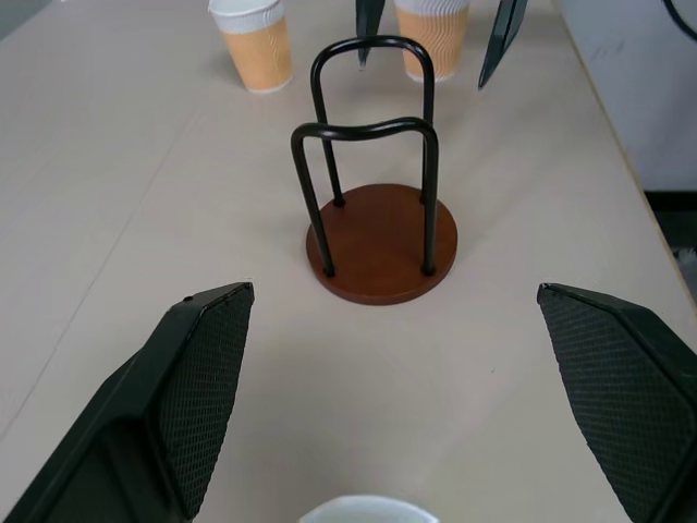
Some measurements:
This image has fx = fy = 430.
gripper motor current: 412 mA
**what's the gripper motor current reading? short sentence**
The gripper motor current is 412 mA.

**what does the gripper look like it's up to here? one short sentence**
It seems to be reaching for the stand with two black loops and a round brown base.

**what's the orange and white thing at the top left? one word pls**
Cup

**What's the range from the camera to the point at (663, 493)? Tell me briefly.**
From the viewpoint of this photo, the point at (663, 493) is 6.3 cm away.

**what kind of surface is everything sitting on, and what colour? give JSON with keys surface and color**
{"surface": "table", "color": "off-white"}

